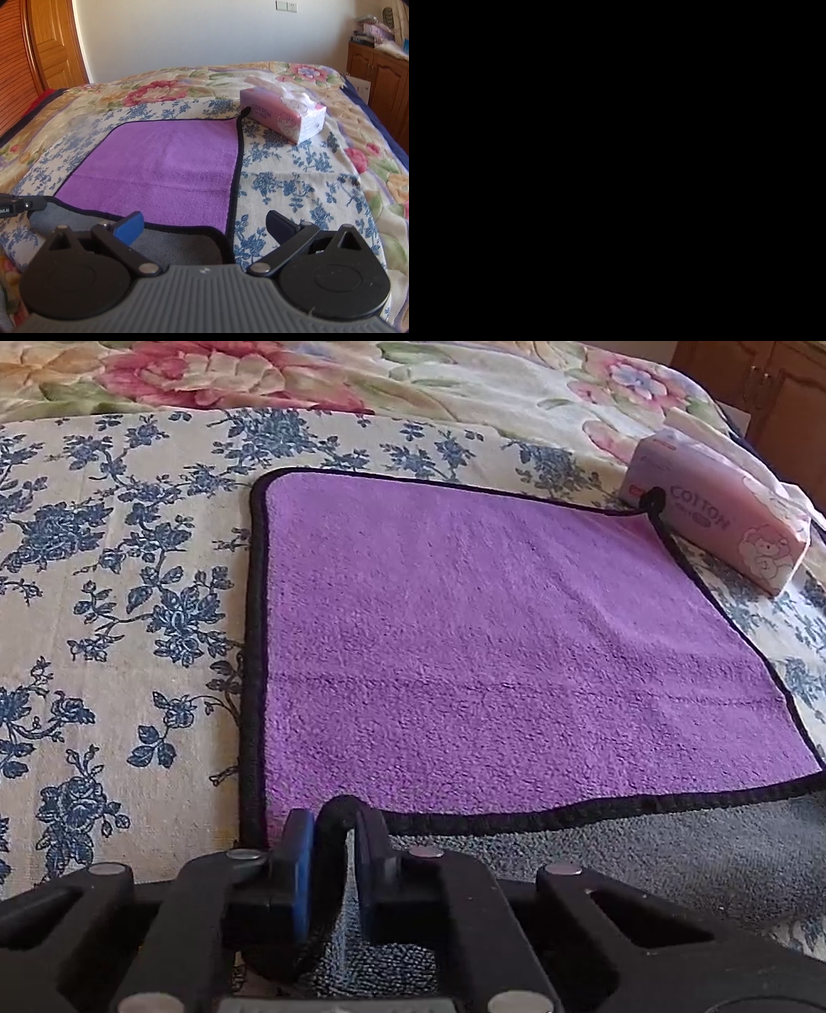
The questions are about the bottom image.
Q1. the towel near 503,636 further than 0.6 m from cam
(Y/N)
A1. N

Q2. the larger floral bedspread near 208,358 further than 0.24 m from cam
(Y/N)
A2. Y

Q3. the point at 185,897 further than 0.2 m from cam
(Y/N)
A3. N

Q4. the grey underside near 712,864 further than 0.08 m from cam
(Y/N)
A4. Y

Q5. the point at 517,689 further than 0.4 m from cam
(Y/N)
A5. N

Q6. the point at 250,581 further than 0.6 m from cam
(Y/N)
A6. N

